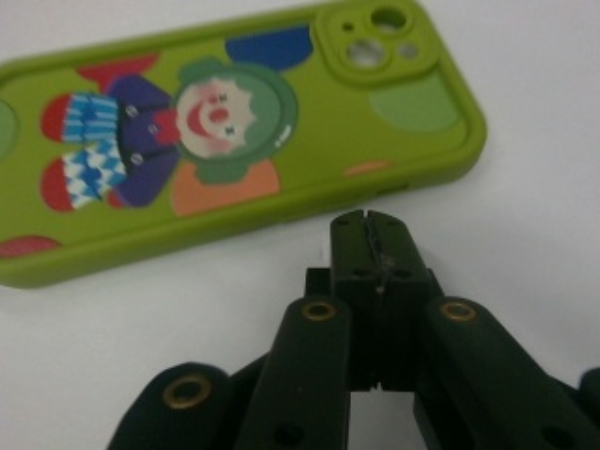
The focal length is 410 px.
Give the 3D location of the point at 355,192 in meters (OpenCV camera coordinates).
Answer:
(0.019, -0.011, 0.136)

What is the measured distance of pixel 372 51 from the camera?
15.4 cm

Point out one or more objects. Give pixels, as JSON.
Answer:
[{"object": "case", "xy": [209, 141]}]

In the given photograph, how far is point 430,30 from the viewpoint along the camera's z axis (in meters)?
0.157

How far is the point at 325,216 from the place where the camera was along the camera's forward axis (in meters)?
0.141

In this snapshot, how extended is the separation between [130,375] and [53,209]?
0.060 meters

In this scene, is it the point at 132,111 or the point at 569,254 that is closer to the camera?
the point at 569,254

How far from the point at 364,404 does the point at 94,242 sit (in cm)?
9.4

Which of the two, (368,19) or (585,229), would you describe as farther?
(368,19)

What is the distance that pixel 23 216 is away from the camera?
136 millimetres

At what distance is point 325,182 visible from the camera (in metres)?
0.135

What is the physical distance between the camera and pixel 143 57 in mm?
160

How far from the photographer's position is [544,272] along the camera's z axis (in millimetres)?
128

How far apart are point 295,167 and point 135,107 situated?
0.209 ft

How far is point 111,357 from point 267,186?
2.80 inches

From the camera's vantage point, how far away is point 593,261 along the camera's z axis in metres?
0.129

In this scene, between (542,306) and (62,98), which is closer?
(542,306)

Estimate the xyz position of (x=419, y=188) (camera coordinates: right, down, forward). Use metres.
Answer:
(0.042, -0.013, 0.141)
